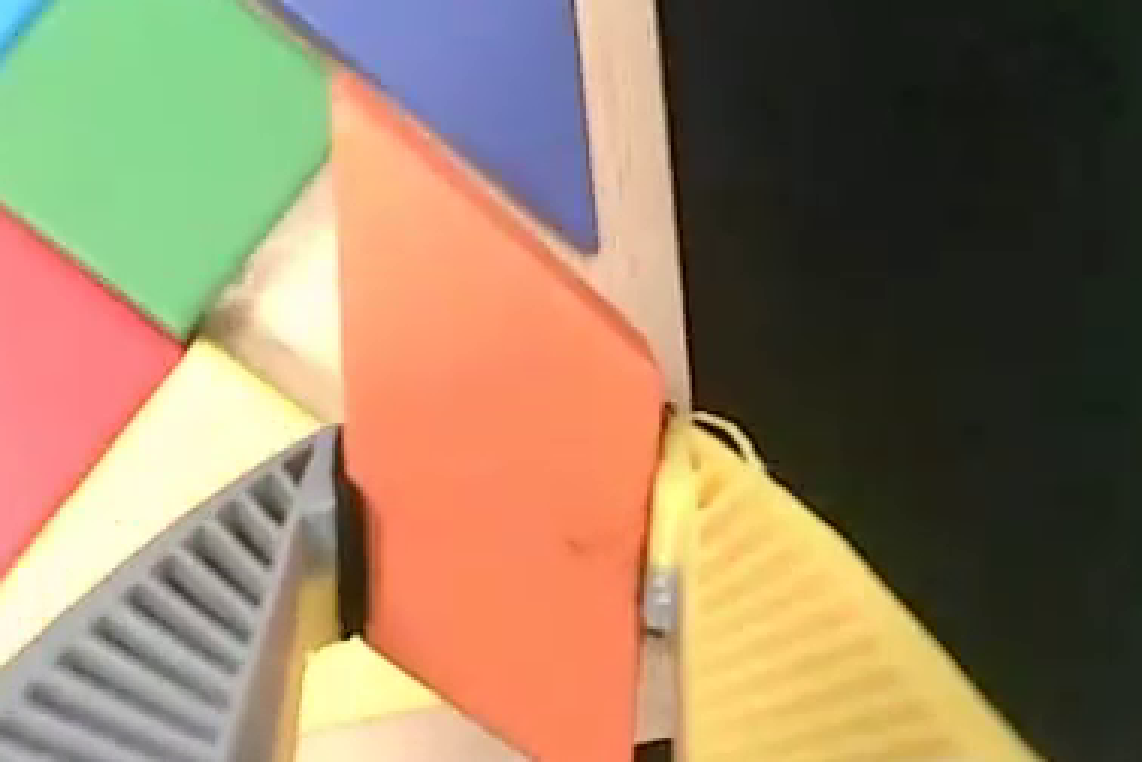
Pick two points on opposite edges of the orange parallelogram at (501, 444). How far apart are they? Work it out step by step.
True size ≈ 2.9 cm
Endpoints: (342, 451), (662, 438)
Apparent size = sqrt((662 - 342)^2 + (451 - 438)^2) = 320 px
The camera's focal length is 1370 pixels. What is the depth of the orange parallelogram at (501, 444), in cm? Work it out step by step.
Depth = focal length * true size / apparent size = 1370 * 2.9 / 320 = 12.4 cm
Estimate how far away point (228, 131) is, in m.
0.17
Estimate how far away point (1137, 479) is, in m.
0.19
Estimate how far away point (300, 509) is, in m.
0.12
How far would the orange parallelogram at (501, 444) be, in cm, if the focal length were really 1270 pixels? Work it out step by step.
Depth = focal length * true size / apparent size = 1270 * 2.9 / 320 = 11.5 cm
